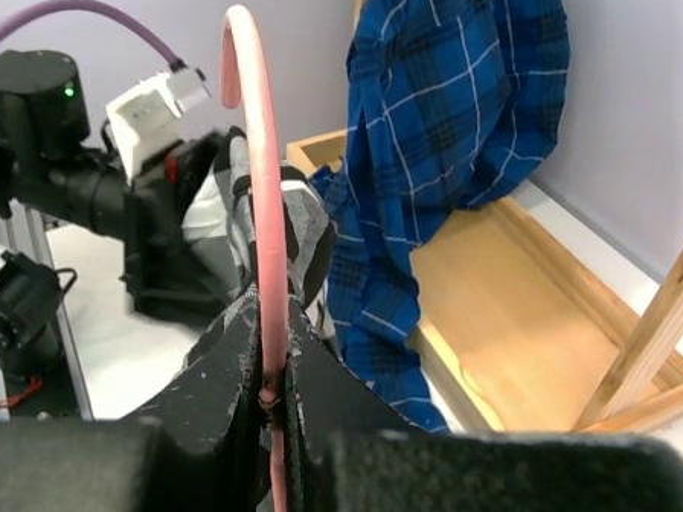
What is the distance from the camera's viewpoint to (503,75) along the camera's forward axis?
713 millimetres

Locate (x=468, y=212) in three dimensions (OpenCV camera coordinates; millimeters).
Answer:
(183, -64, 884)

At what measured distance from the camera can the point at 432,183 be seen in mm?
749

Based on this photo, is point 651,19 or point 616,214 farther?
point 616,214

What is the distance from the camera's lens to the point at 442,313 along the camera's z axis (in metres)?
0.752

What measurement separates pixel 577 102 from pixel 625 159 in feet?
0.339

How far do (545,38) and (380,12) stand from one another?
356mm

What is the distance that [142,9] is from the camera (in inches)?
29.82

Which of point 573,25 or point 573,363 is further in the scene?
point 573,25

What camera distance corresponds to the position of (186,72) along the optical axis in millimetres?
354

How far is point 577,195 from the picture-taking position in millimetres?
924

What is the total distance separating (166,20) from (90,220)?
0.489 m

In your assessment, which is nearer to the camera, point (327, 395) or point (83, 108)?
point (327, 395)

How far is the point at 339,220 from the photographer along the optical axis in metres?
0.670

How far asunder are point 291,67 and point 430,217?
33.8 cm

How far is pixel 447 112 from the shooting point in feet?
2.250

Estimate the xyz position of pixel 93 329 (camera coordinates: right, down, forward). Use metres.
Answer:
(-0.302, 0.091, 0.709)

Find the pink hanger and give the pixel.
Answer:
(252, 147)
